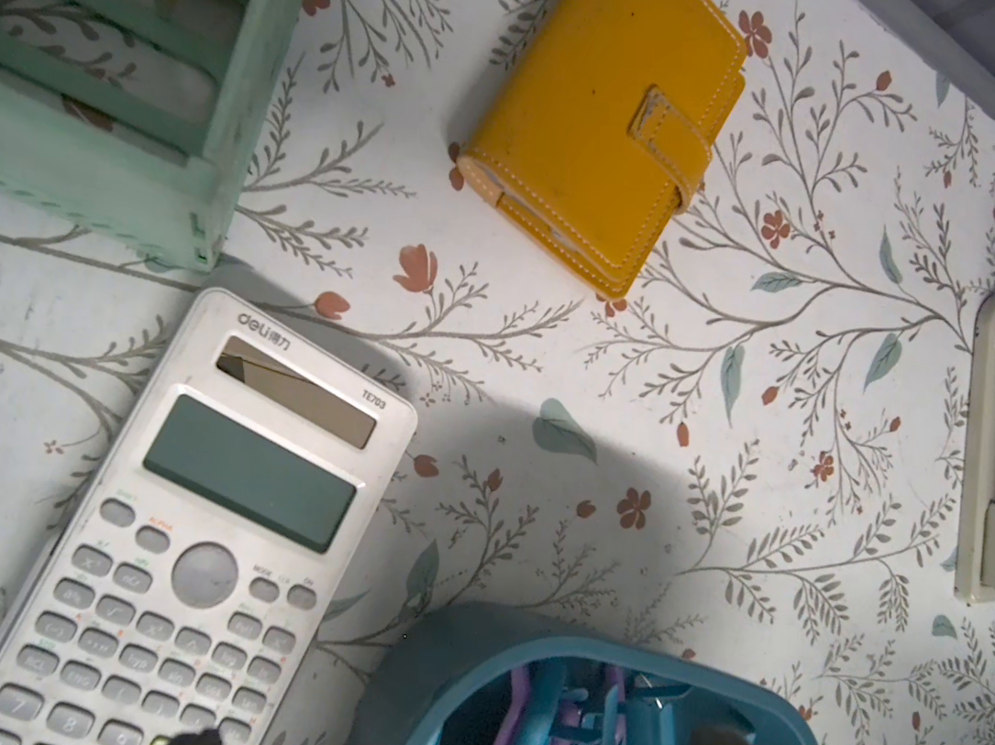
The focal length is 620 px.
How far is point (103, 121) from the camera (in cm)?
17.7
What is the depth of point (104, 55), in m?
0.177
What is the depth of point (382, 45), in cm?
20.5
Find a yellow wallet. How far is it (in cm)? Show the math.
Position in the image: (586, 156)
Edges: (528, 50), (707, 164)
Size in the image = √((707 − 528)² + (164 − 50)²) = 212 px
Actual size ≈ 7.6 cm
Distance = focal length × actual size ÷ size in the image = 620 × 7.6 ÷ 212 = 22.2 cm
